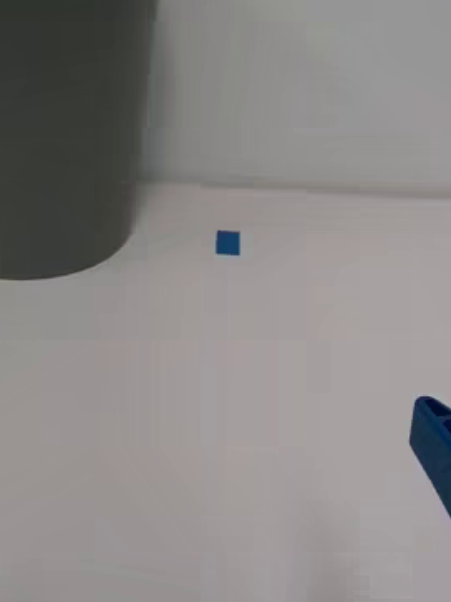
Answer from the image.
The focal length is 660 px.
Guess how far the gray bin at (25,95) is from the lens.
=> 37.2 cm
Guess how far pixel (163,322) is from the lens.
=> 43.8 cm
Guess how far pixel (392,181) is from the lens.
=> 62.4 cm
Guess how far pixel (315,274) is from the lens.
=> 50.5 cm
